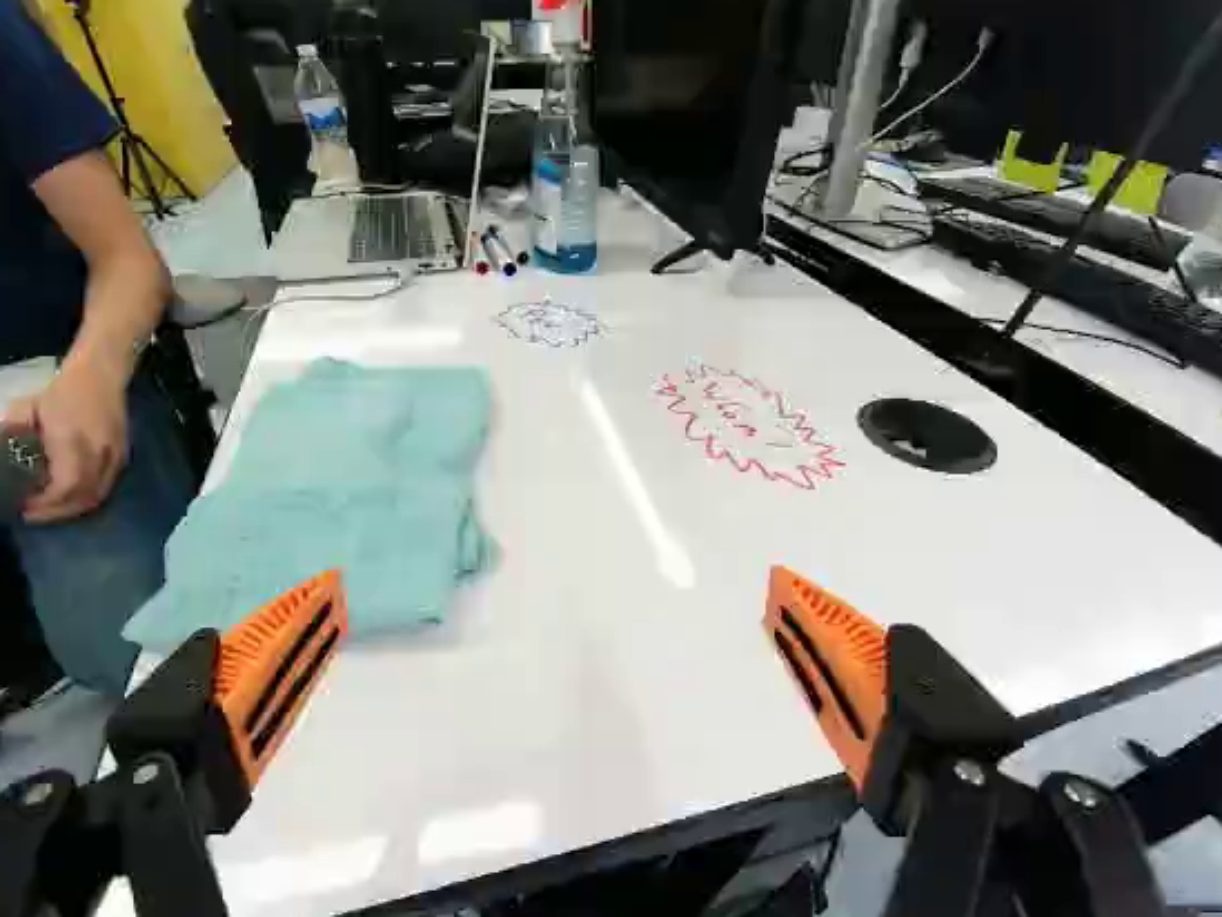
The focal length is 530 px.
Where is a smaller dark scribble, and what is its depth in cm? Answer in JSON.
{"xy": [553, 321], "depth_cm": 52.8}
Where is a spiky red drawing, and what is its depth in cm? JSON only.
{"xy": [749, 424], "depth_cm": 39.6}
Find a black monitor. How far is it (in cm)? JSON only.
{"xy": [693, 81], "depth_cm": 54.1}
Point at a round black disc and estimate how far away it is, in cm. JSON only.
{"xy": [929, 432], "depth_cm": 38.4}
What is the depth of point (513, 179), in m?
0.821
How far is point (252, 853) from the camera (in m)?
0.188
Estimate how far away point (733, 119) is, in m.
0.494
